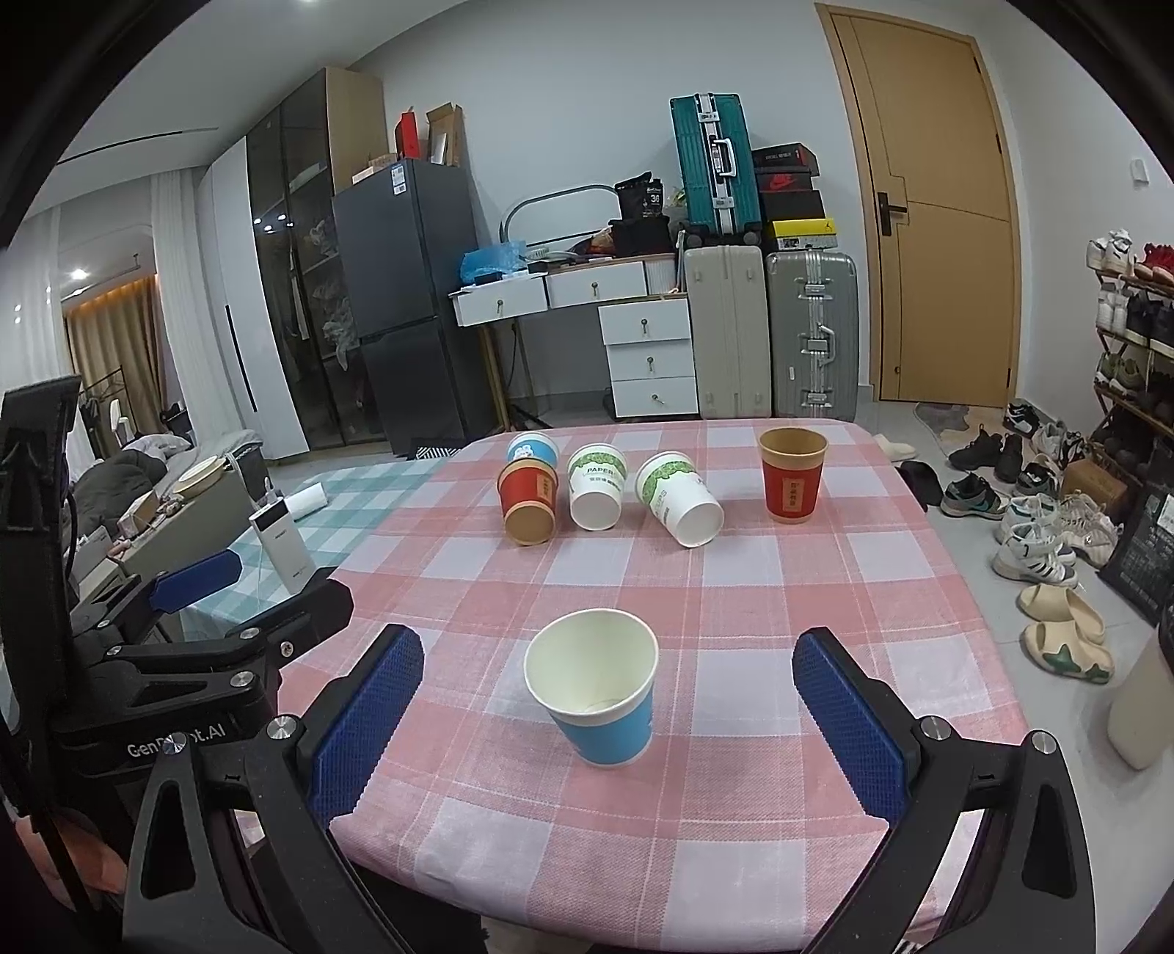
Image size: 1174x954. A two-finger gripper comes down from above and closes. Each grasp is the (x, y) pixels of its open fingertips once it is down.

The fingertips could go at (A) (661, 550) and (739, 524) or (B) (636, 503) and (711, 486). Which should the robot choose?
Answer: B

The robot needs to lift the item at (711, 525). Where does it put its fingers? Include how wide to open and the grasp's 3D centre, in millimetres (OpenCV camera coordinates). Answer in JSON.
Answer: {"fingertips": [[648, 514], [712, 487]], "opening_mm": 82, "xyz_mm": [76, -4, 452]}

